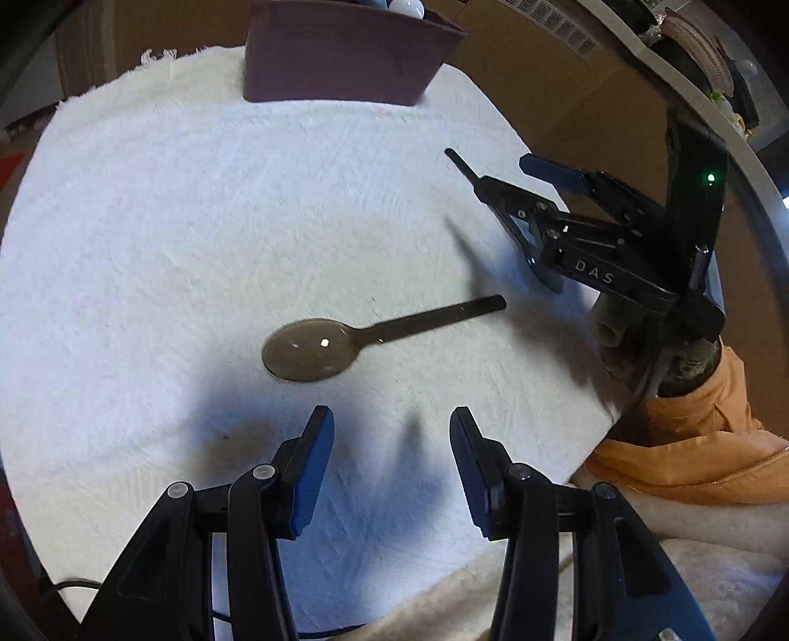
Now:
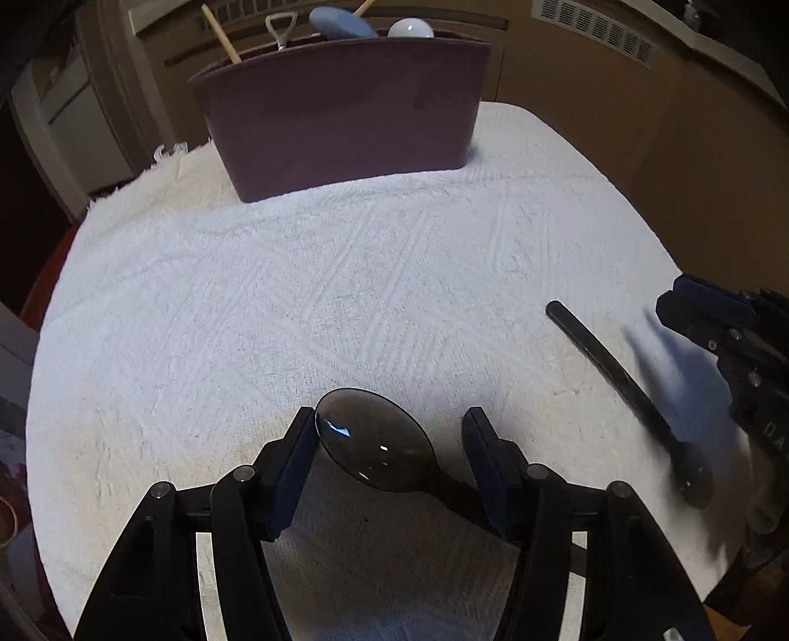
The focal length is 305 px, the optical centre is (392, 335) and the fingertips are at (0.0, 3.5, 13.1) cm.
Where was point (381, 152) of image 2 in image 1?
[365, 85]
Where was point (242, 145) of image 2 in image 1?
[269, 55]
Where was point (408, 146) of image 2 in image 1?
[384, 85]
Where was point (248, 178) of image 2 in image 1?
[262, 82]
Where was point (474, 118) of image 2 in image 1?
[433, 75]
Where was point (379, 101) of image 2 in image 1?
[377, 52]
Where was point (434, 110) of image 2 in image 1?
[409, 65]
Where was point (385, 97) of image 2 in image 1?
[383, 50]
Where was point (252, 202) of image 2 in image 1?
[258, 102]
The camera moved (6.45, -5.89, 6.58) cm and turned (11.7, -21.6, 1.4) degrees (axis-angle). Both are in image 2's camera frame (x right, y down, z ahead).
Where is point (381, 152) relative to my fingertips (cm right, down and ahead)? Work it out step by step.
Same point in image 1: (365, 85)
Lens distortion: too large to triangulate
Depth by eye ≈ 18.0 cm
Right of the camera ≈ -0.8 cm
Down from the camera ≈ -12.5 cm
From the fingertips = (right, down, depth) - fingertips = (-0.8, -12.5, 18.0) - (0.0, 3.5, 13.1) = (-0.8, -16.0, 4.9) cm
Would the fingertips close on that exact spot? no
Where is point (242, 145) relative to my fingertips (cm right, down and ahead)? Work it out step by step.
Same point in image 1: (269, 55)
Lens distortion: too large to triangulate
Depth by eye ≈ 14.6 cm
Right of the camera ≈ -9.4 cm
Down from the camera ≈ -11.9 cm
From the fingertips = (right, down, depth) - fingertips = (-9.4, -11.9, 14.6) - (0.0, 3.5, 13.1) = (-9.4, -15.4, 1.5) cm
Would the fingertips close on that exact spot? no
